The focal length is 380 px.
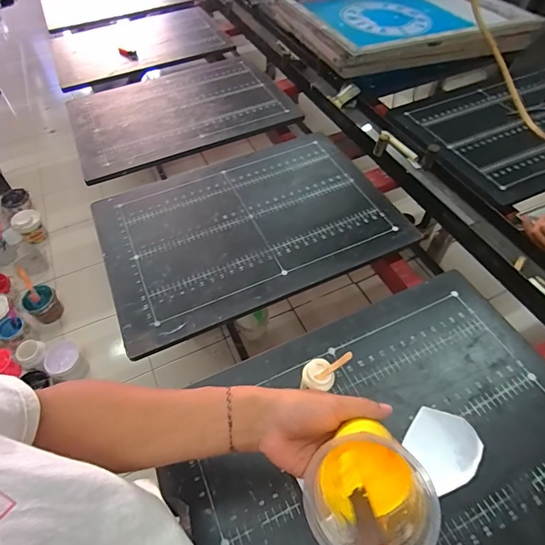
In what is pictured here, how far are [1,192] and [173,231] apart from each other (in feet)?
5.256

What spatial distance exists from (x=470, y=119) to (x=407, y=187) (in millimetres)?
320

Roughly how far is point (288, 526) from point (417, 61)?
1.093m

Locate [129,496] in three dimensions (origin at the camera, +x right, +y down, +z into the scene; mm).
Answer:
(-124, 189, 339)

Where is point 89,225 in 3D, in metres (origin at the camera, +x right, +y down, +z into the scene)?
(-0.906, -0.234, 1.808)

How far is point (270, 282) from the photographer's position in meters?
0.717

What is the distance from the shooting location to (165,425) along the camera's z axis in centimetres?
38.1

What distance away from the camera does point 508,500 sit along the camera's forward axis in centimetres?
53.8

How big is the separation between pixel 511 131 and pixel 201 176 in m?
0.754

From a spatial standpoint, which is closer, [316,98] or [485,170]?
[485,170]

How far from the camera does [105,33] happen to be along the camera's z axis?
4.177 ft

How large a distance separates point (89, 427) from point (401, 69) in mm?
1110

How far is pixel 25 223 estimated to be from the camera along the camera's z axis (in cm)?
164.4

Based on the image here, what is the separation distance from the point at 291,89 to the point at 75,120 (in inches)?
24.98

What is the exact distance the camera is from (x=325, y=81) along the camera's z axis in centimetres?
108.5

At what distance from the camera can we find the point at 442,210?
0.812 m

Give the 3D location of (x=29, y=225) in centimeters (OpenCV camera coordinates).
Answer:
(-111.3, -21.8, 165.6)

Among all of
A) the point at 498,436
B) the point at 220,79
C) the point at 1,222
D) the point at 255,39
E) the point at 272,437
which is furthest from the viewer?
the point at 1,222

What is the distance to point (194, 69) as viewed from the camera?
111.6 cm

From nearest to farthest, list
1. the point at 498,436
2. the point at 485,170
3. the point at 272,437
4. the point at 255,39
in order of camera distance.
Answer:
the point at 272,437, the point at 498,436, the point at 485,170, the point at 255,39

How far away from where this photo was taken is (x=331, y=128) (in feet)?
3.553

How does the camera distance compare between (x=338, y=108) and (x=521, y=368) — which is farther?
(x=338, y=108)
